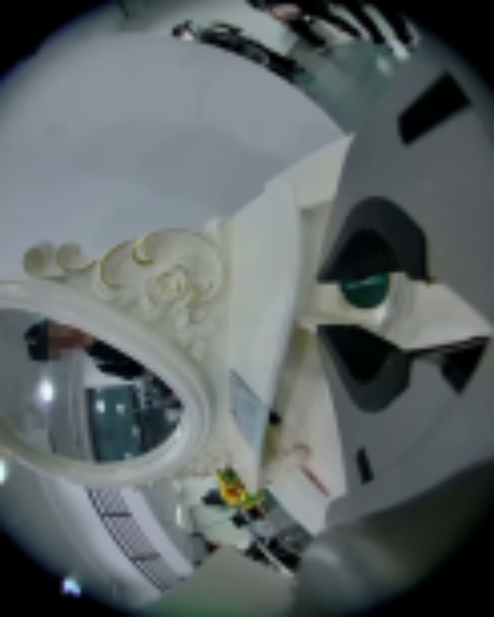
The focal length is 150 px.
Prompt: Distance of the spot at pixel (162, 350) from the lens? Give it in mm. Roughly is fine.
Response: 198 millimetres

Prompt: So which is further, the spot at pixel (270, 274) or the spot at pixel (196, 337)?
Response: the spot at pixel (196, 337)

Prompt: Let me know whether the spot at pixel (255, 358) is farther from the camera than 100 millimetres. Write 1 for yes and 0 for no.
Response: 1

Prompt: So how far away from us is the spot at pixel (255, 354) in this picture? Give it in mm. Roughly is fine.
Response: 193 millimetres

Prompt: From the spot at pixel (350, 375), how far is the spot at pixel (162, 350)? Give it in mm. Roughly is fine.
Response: 231 millimetres

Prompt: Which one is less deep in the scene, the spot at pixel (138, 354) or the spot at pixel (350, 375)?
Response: the spot at pixel (350, 375)

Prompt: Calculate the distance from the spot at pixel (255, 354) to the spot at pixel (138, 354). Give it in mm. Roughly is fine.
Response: 171 millimetres

